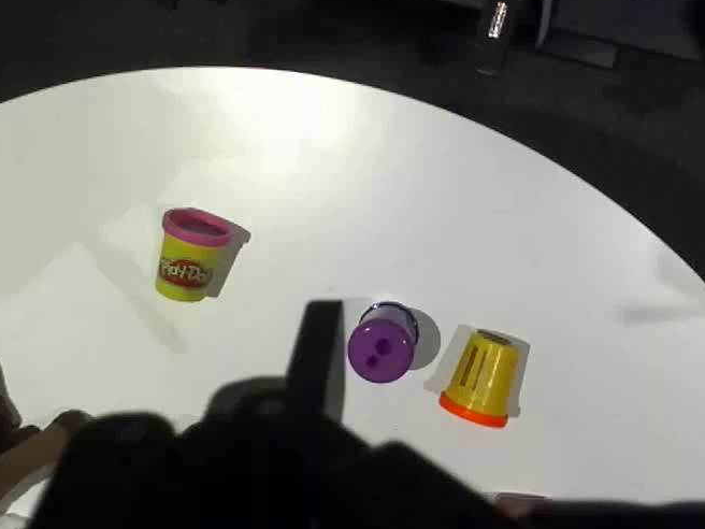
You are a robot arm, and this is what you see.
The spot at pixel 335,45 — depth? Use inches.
53.1 inches
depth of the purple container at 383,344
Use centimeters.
53.8 centimeters
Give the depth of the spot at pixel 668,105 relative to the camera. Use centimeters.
128.2 centimeters
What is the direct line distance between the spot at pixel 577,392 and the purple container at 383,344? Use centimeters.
15.7 centimeters
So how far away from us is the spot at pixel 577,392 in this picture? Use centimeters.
57.9 centimeters
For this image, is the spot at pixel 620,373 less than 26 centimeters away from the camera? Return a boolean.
false
